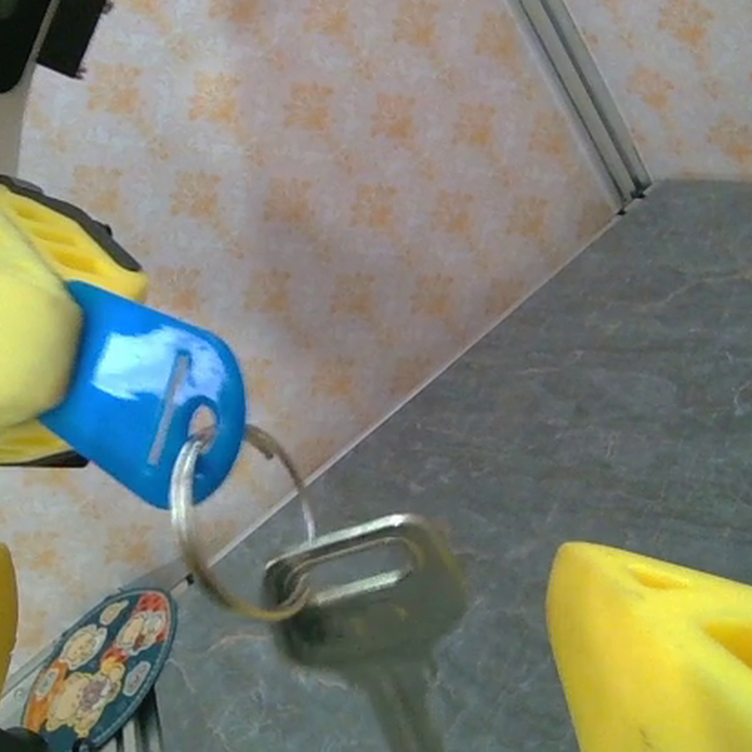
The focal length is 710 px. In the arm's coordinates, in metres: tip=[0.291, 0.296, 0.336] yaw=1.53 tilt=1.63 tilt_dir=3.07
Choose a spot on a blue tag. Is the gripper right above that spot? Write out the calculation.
Blue tag: at (139, 397)
Where the gripper would land: (283, 576)
Gap right in the image ≈ -0.002 m
Gap up in the image ≈ 0.006 m
Image right, in the arm's axes = (cos(yaw), sin(yaw)) = (cos(1.53), sin(1.53)) = (0.041, 0.999)
Image up, in the arm's axes = (-sin(yaw), cos(yaw)) = (-0.999, 0.041)
Move = gap right * image right + gap up * image up = -0.002 * (0.041, 0.999) + 0.006 * (-0.999, 0.041) = (-0.006, -0.002) m
Goal = tip + move = (0.291, 0.296) + (-0.006, -0.002) = (0.285, 0.294) m
Distance to move = sqrt((-0.006)^2 + (-0.002)^2) = 0.006 m
Lined up (within 0.02 m)? 0.006 < 0.02, so yes
